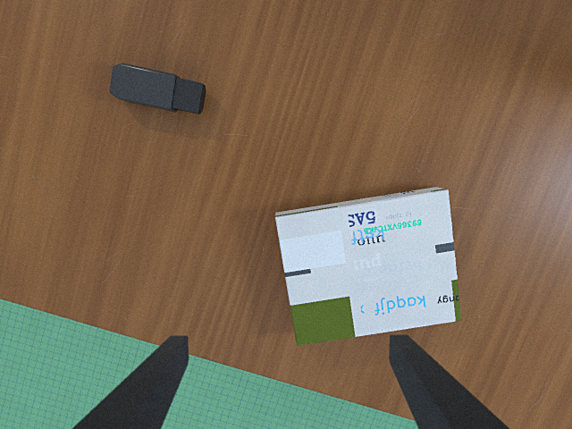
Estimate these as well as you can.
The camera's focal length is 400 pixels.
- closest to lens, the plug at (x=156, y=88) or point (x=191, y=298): plug at (x=156, y=88)
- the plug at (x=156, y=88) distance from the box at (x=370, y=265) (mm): 175
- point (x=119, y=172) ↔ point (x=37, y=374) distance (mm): 1168
